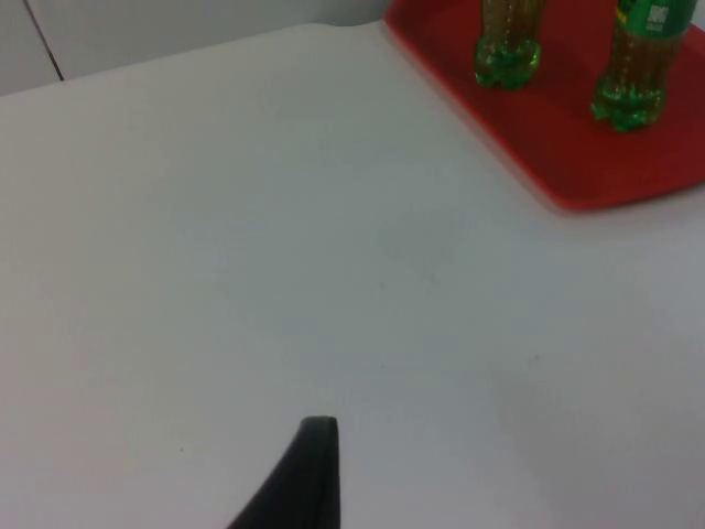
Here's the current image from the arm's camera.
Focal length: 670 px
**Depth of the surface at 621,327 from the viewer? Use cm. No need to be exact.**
about 47 cm

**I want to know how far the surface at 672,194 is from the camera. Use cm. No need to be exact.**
about 55 cm

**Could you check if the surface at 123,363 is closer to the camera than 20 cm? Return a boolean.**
false

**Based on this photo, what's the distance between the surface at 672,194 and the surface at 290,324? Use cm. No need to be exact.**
about 32 cm

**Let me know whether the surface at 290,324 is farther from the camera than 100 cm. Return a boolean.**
false

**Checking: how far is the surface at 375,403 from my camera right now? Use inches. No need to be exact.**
about 17 in

